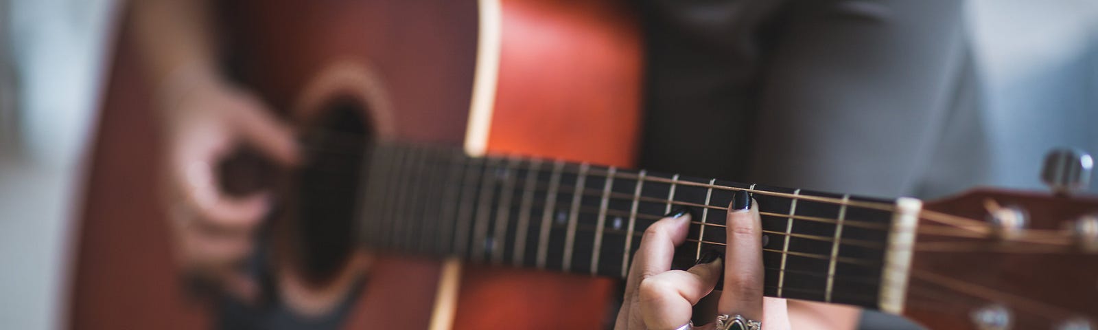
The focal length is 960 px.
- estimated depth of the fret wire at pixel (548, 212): 0.442m
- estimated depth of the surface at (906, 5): 0.493m
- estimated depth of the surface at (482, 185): 0.487m
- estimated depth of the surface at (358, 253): 0.568m
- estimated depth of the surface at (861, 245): 0.327m
